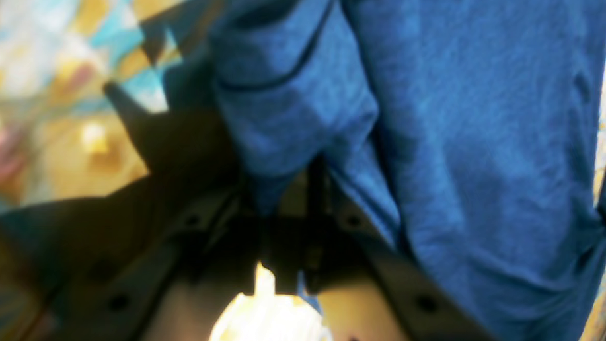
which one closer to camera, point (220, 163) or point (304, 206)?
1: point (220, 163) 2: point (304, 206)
2: point (304, 206)
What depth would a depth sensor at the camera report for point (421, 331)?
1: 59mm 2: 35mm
1: 59mm
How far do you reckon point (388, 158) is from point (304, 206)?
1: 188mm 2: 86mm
2: 86mm
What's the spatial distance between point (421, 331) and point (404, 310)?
5mm
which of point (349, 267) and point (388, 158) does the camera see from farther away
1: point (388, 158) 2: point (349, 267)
1: point (388, 158)
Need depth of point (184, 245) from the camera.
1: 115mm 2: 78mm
2: 78mm
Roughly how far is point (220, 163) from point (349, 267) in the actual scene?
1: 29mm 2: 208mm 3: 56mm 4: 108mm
3: 56mm
